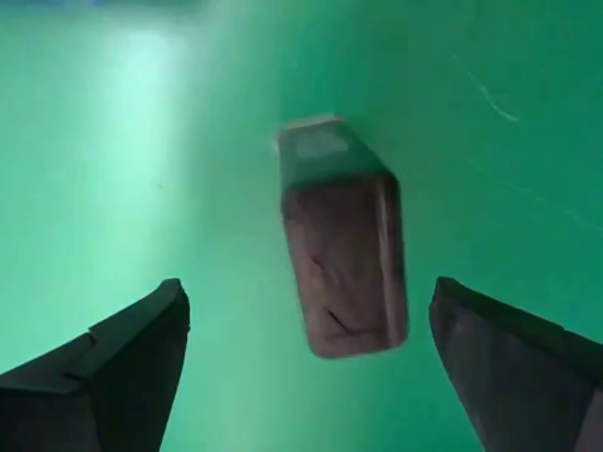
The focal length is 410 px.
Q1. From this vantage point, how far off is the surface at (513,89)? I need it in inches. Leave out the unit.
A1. 7.1

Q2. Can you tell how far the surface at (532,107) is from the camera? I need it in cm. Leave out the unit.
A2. 18.5

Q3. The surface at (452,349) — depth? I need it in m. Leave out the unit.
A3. 0.096

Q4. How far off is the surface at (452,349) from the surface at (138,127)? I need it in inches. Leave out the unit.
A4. 5.9

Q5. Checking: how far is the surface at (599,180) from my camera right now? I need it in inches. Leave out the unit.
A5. 8.0

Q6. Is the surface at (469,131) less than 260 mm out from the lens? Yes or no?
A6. Yes.

